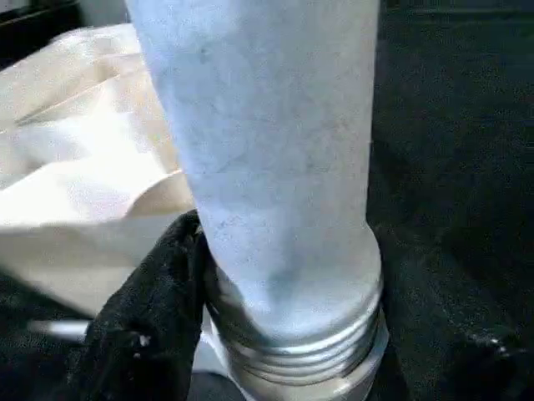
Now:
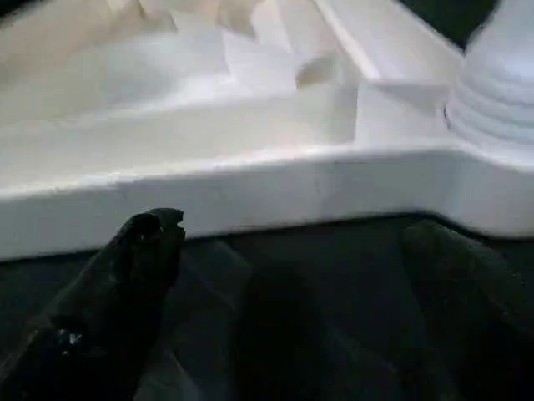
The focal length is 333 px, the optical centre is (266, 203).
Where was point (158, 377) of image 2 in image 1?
out of view
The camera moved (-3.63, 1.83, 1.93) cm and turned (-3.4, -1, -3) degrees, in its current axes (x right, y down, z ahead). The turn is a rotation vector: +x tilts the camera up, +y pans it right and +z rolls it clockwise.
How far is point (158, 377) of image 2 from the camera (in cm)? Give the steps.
In image 1: out of view, so can't triangulate
Depth: about 11.6 cm
